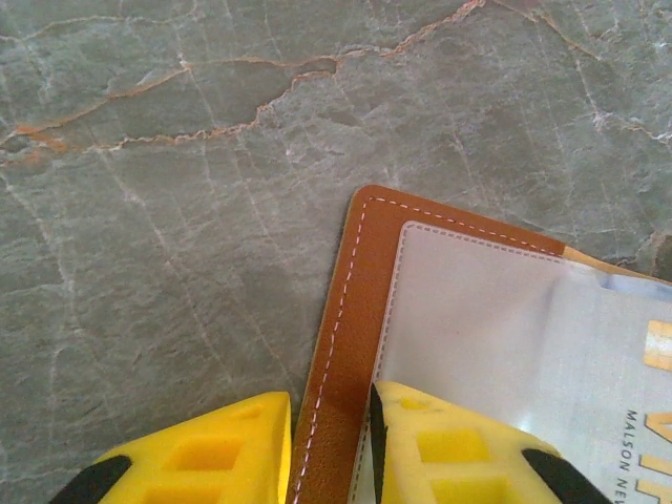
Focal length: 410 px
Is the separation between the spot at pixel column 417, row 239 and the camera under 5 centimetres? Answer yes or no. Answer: No
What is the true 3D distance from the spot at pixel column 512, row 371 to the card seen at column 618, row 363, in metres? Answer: 0.032
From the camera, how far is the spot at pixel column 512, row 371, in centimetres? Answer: 10.7
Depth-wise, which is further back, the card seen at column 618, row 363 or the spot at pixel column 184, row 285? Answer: card seen at column 618, row 363
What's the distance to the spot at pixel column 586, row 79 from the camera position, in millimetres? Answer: 126
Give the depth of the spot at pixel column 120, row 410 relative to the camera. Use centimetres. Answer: 8.5
